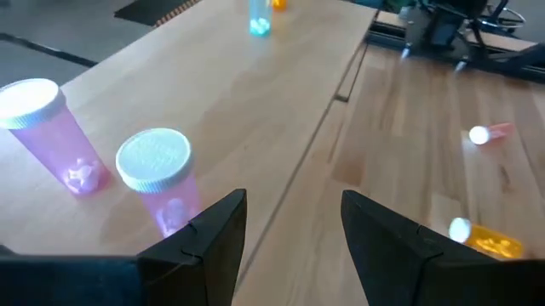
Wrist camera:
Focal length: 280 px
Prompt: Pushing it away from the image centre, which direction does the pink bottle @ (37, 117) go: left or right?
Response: Left.

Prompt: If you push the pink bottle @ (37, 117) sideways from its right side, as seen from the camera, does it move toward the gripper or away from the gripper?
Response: Away from the gripper.

